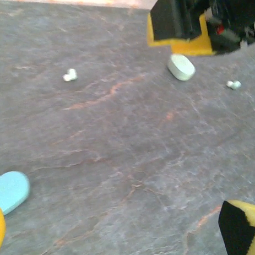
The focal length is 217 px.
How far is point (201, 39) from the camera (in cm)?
28.0
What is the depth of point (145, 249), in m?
0.274
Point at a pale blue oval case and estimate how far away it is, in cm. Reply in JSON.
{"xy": [3, 190], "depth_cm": 25.9}
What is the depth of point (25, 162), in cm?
30.6
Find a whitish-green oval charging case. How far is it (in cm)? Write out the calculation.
Position in the image: (180, 67)
Edge pixels: (170, 57), (190, 77)
Apparent span = sqrt((190 - 170)**2 + (77 - 57)**2) = 28 px
Actual span ~ 5.8 cm
Distance from the camera = focal length * actual span / apparent span = 217 * 5.8 / 28 = 44.9 cm
